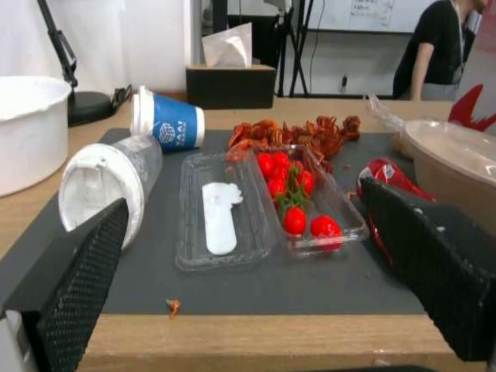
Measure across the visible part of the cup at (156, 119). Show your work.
Physical span ≈ 12.9 cm
Endpoints: (132, 110), (203, 137)
Span in pixels = √((203 − 132)² + (137 − 110)²) = 76 px
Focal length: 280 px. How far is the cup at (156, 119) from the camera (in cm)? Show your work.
Distance = focal length × physical span / span in pixels = 280 × 12.9 / 76 = 47.5 cm
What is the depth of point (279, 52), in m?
2.167
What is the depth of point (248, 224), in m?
0.347
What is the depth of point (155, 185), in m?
0.427
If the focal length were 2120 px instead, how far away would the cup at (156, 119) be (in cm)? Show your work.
Distance = focal length × physical span / span in pixels = 2120 × 12.9 / 76 = 359.8 cm
